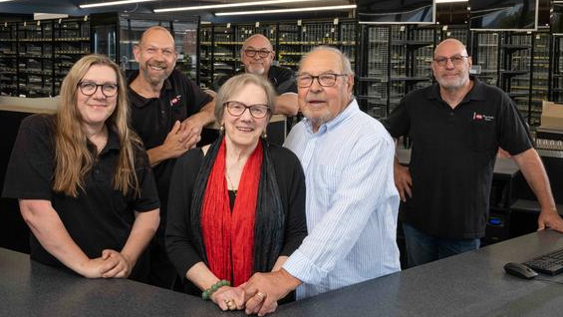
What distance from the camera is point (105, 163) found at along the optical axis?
240 centimetres

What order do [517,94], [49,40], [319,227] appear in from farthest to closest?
[49,40]
[517,94]
[319,227]

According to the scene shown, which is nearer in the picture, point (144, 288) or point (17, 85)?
point (144, 288)

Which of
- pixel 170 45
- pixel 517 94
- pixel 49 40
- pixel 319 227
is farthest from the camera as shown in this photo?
pixel 49 40

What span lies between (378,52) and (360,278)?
23.9 ft

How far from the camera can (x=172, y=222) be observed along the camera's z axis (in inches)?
87.6

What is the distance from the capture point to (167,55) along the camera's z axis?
3.13 m

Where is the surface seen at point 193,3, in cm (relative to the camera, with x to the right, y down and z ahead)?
(-267, -472, 2099)

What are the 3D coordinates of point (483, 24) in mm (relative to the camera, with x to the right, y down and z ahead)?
(2648, -1755, 9087)

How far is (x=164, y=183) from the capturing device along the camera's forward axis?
10.2 ft

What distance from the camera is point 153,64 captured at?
310 centimetres

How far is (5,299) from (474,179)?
2.33m

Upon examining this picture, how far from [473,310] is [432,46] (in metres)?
8.70

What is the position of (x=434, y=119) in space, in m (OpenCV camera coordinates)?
(0.79, -0.20, 3.57)

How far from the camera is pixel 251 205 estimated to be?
2183 millimetres

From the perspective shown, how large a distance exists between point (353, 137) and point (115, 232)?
91 cm

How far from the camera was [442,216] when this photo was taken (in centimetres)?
352

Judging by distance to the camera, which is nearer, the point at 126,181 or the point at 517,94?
the point at 126,181

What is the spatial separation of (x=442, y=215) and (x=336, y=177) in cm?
144

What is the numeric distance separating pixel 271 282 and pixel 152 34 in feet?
5.28

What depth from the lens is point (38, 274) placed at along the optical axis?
2.28m

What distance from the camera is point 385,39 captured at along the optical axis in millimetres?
9251

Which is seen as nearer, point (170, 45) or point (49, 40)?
point (170, 45)
